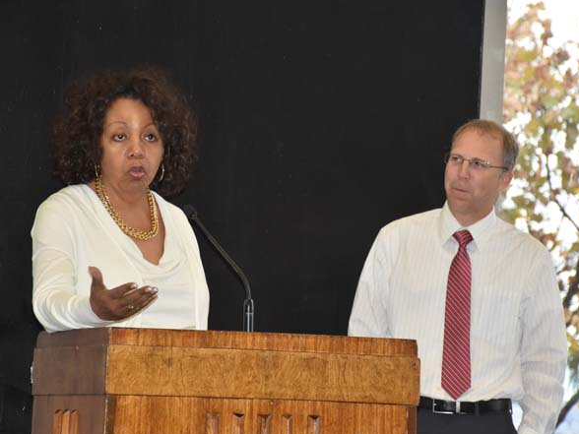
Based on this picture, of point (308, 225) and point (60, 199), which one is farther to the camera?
point (308, 225)

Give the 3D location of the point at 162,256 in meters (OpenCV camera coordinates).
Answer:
(-0.33, 0.10, 5.32)

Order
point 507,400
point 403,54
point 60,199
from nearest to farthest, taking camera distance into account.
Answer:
point 60,199, point 507,400, point 403,54

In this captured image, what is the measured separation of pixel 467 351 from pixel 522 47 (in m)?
2.73

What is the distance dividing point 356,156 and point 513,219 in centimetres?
152

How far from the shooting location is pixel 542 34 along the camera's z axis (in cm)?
890

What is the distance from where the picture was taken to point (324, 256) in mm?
7425

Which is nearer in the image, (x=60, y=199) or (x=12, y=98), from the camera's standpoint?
(x=60, y=199)

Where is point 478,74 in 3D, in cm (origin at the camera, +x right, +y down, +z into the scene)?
(74, -56, 787)

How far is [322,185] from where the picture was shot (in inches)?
293

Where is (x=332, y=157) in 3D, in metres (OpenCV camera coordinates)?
(0.16, -0.22, 7.46)

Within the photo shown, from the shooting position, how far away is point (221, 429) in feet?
12.3

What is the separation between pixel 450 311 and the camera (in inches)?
258

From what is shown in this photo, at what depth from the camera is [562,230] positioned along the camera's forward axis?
9.04m

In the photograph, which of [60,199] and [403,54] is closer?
[60,199]

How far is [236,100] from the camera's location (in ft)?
23.6

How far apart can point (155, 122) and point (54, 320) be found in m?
1.27

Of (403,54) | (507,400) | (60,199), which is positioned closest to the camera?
(60,199)

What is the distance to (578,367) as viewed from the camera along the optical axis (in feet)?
29.1

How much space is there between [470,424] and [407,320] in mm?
523

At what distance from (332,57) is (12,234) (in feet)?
5.23

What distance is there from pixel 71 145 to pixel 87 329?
1.74m

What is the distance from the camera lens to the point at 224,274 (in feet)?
23.6
